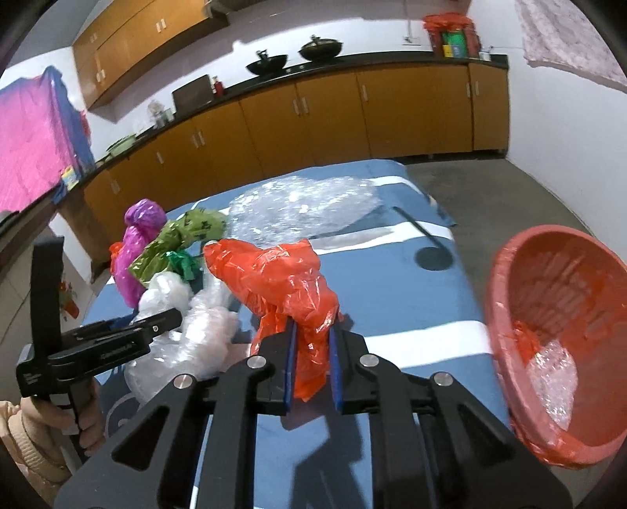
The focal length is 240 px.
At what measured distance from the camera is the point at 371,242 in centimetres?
24.6

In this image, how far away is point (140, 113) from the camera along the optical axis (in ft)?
5.587

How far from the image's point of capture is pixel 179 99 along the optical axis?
5.305ft

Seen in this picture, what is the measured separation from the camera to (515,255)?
18.0cm

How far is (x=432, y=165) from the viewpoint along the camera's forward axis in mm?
1483

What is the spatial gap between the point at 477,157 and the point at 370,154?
897mm

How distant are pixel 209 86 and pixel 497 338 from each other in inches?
91.98

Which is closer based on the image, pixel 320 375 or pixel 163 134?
pixel 320 375

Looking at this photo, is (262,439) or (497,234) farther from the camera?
(497,234)

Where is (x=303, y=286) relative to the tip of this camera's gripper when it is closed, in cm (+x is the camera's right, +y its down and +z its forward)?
(-0.6, -2.2, -1.8)

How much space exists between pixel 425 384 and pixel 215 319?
0.504 ft

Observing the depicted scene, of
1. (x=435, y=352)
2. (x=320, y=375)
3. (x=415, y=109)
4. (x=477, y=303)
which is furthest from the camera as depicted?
(x=415, y=109)

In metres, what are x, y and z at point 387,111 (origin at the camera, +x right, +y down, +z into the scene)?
(0.473, -0.905, 1.295)

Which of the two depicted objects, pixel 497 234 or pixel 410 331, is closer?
pixel 410 331

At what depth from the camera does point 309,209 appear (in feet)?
0.819

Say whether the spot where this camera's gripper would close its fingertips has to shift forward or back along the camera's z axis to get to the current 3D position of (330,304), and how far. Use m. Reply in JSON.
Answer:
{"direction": "back", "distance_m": 0.020}

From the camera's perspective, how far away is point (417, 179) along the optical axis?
53.93 inches

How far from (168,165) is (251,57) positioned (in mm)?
1130

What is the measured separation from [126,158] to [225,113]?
1007 millimetres

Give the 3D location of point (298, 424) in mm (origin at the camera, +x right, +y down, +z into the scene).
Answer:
(-10, 110, 128)

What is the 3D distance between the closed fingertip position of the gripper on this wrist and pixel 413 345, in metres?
0.077

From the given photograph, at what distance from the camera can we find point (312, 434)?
0.397 ft

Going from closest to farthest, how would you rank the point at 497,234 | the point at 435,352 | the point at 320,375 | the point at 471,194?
the point at 320,375 < the point at 435,352 < the point at 497,234 < the point at 471,194

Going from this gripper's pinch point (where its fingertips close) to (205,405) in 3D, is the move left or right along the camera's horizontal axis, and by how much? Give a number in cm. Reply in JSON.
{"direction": "left", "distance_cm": 3.6}

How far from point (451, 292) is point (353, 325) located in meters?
0.085

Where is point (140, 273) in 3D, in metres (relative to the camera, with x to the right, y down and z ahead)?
(-0.198, 0.022, 0.226)

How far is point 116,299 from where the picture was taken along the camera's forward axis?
289 millimetres
